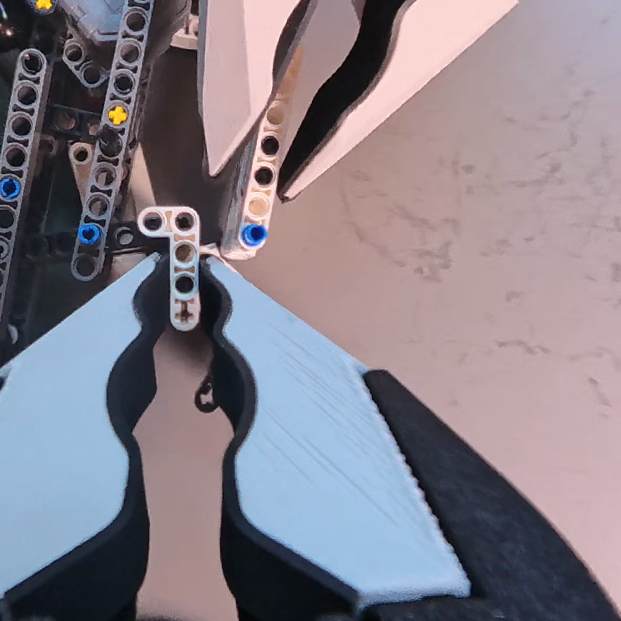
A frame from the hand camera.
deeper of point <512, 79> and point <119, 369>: point <512, 79>
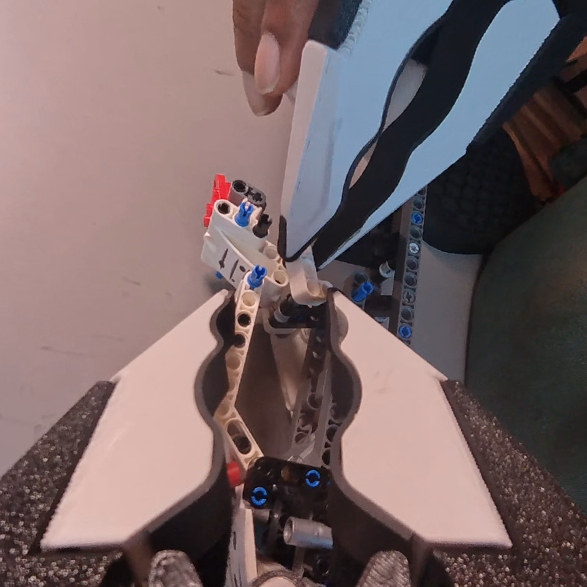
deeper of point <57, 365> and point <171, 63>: point <171, 63>
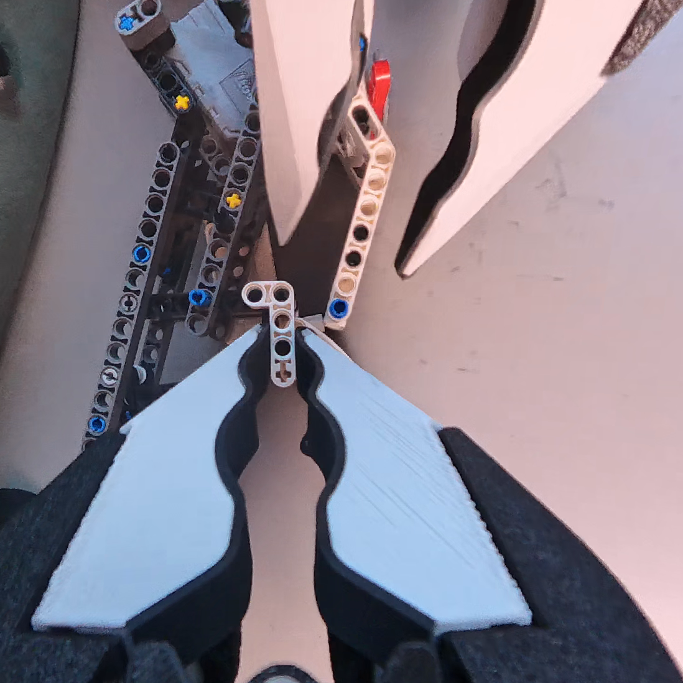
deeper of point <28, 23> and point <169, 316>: point <28, 23>
